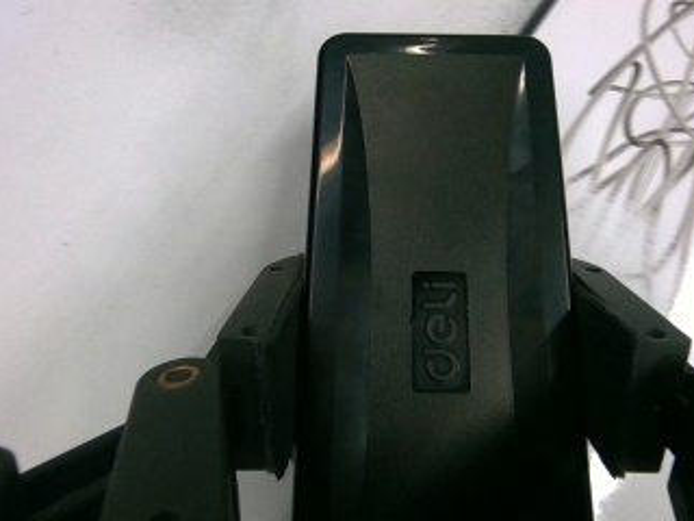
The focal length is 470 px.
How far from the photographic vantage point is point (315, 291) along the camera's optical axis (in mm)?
79

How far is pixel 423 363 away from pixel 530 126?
0.046 metres

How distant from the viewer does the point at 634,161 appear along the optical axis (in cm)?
11.6

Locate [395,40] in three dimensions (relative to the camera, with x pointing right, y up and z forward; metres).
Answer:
(0.009, 0.041, 0.087)

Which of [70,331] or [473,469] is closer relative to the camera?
[473,469]

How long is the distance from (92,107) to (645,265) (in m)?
0.159

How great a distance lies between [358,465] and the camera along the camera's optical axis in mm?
71

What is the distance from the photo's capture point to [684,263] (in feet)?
0.354

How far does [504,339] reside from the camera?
0.074 metres

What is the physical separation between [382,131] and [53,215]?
10.3 cm

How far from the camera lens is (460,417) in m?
0.072

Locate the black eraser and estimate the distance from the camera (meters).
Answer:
(432,218), 0.079 meters

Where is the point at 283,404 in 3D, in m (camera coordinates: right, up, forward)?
(-0.009, -0.022, 0.072)

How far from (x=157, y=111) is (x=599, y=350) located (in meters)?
0.132

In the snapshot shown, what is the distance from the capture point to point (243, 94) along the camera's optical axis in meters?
0.140

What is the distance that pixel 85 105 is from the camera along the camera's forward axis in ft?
0.476

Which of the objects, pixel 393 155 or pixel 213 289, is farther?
pixel 213 289

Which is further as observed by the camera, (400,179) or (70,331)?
(70,331)
